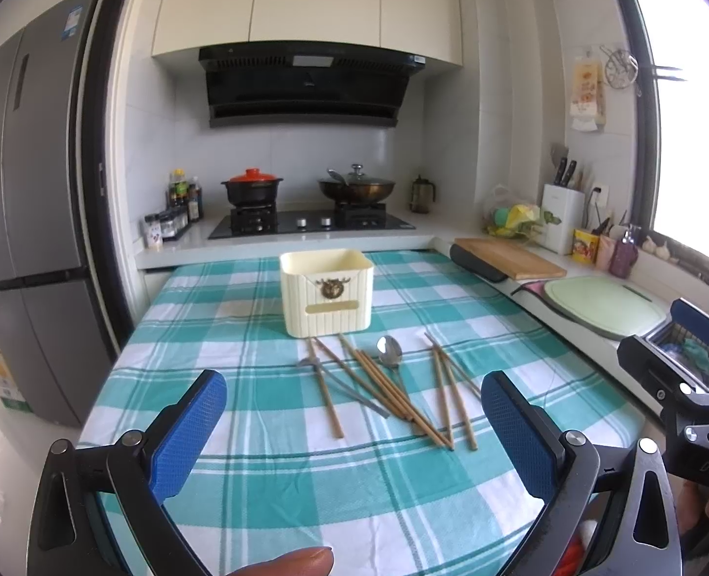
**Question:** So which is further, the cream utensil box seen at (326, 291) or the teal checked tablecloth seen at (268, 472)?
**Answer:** the cream utensil box

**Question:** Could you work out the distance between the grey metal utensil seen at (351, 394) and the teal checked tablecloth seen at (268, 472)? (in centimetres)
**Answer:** 16.8 centimeters

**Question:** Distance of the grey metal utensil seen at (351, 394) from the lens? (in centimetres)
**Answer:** 41.2 centimeters

